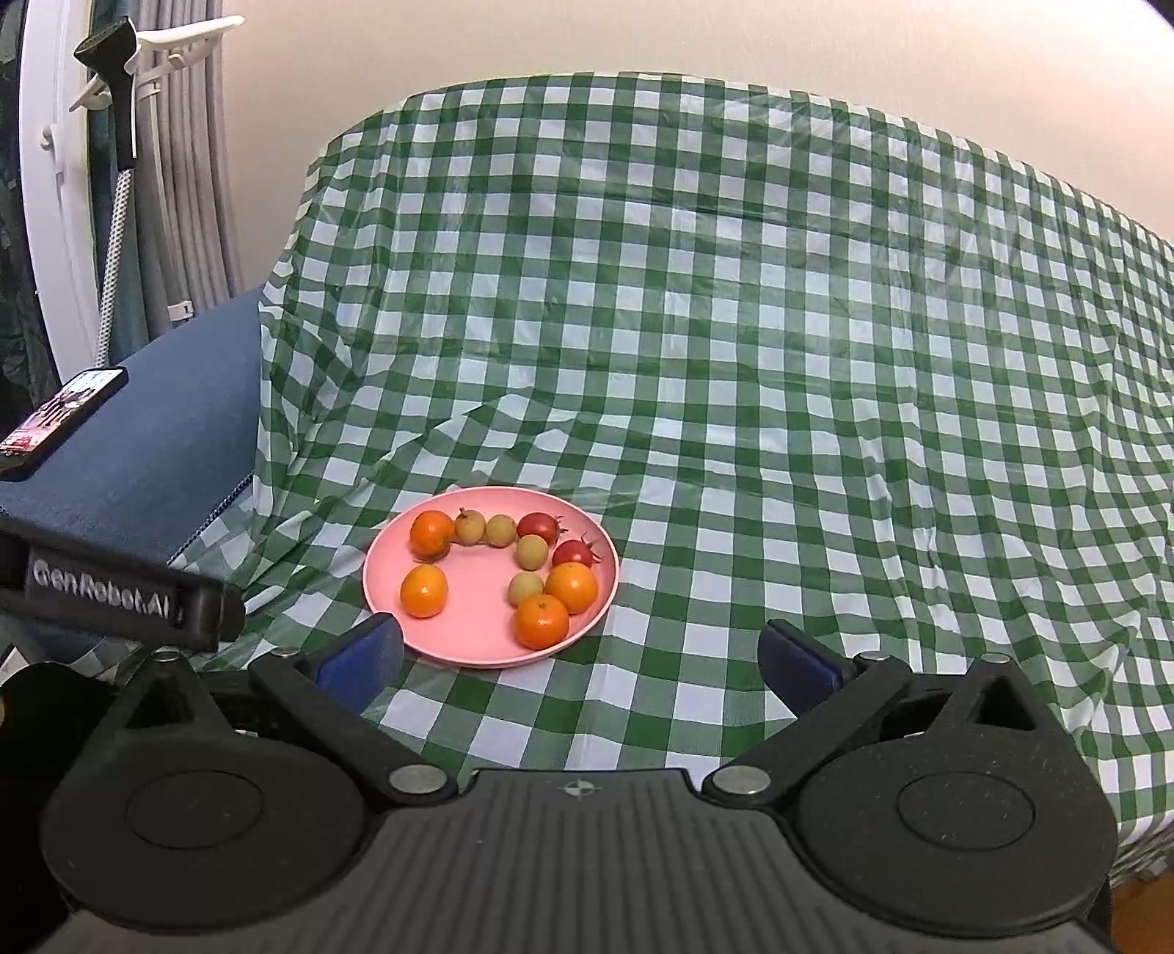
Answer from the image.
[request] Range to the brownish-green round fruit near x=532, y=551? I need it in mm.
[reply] It's about 435 millimeters away.
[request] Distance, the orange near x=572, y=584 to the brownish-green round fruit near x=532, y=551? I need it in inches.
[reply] About 2.3 inches, straight-line.
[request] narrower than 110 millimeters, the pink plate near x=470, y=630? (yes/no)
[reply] No.
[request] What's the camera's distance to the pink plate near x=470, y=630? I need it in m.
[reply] It's roughly 0.384 meters from the lens.
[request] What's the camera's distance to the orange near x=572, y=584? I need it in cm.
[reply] Estimated at 38.9 centimeters.
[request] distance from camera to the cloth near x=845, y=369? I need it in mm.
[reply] It's 618 millimeters away.
